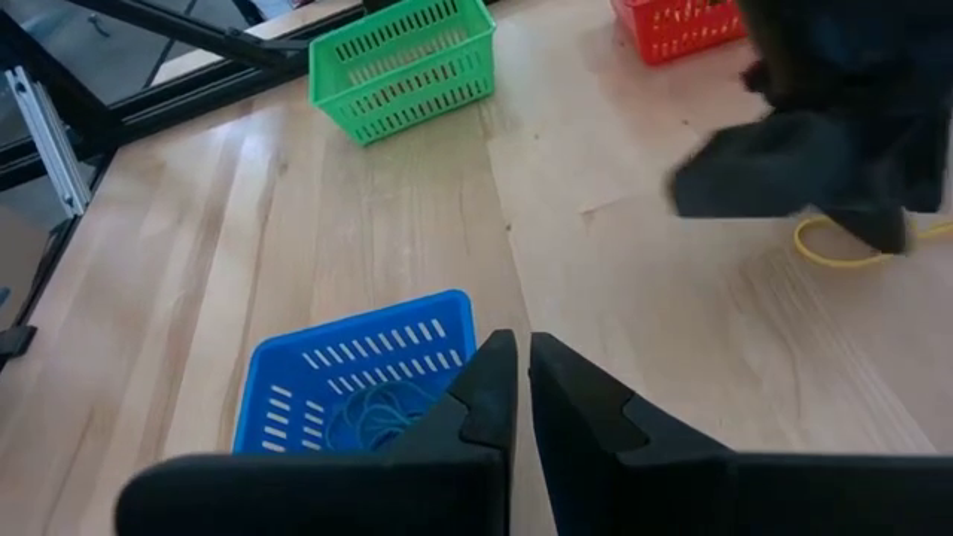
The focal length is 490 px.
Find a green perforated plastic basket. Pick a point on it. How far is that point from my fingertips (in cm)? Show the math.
Where the fingertips would meet: pixel (525, 351), depth ≈ 10.9 cm
Green perforated plastic basket: pixel (402, 81), depth ≈ 36.6 cm
Ahead = object depth - fingertip depth = 36.6 - 10.9 = 25.7 cm
Right of the fingertips ≈ -6.8 cm
Down from the fingertips ≈ -16.1 cm
Straight-line distance = √(ahead² + right² + down²) = √(25.7² + (-6.8)² + (-16.1)²) = 31.1 cm
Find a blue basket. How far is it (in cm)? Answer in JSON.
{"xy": [402, 343], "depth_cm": 24.0}
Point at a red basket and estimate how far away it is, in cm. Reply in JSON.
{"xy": [676, 27], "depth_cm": 33.5}
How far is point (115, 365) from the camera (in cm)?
34.5
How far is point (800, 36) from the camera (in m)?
0.177
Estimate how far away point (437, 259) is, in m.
0.314
